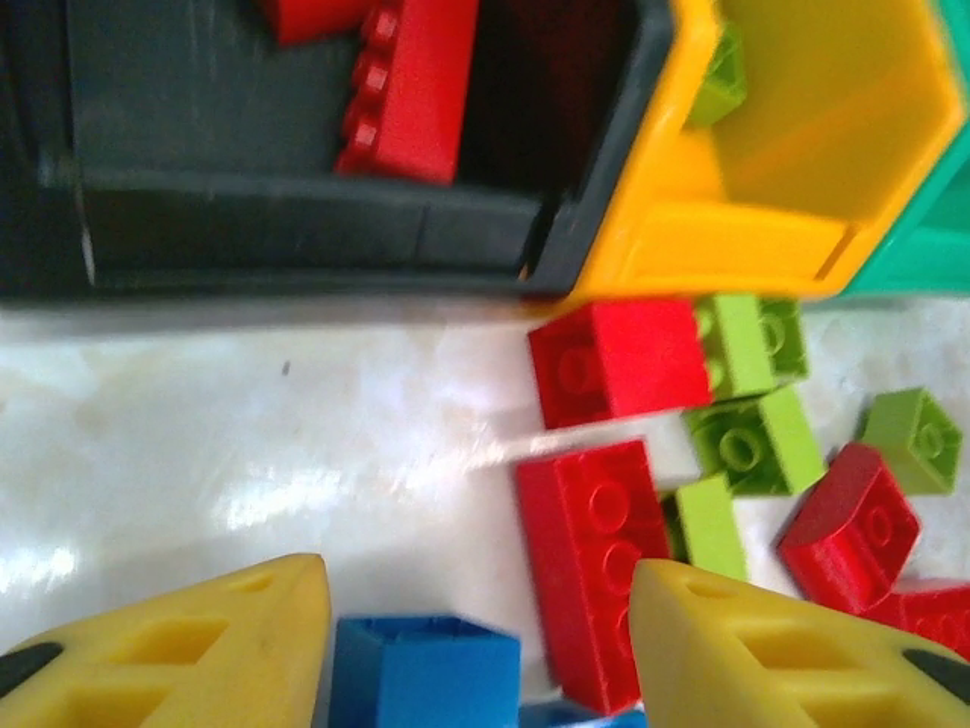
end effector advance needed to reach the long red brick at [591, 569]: 45 mm
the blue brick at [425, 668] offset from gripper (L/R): left by 11 mm
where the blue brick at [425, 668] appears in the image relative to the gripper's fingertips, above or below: below
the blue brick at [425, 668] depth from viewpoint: 116 mm
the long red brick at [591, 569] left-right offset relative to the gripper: right by 29 mm
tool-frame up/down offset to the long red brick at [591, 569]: down by 40 mm
